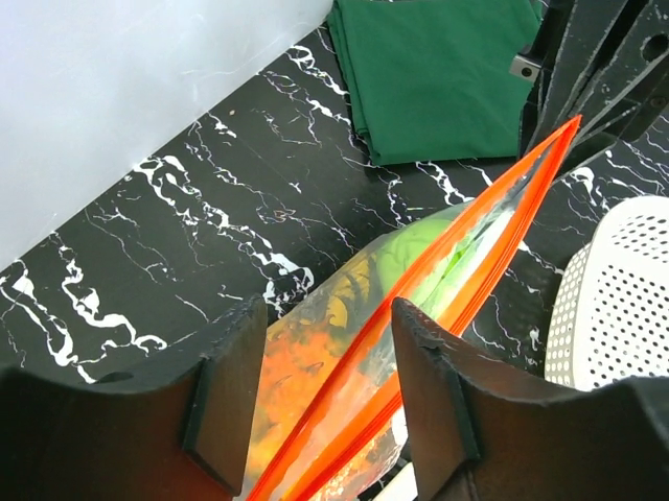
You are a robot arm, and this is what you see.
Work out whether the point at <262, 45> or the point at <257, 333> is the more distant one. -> the point at <262, 45>
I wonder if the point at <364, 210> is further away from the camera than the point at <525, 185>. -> yes
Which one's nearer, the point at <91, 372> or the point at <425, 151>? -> the point at <91, 372>
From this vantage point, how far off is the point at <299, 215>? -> 16.4 inches
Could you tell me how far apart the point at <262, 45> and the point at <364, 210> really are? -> 8.3 inches
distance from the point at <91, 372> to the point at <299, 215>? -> 9.3 inches
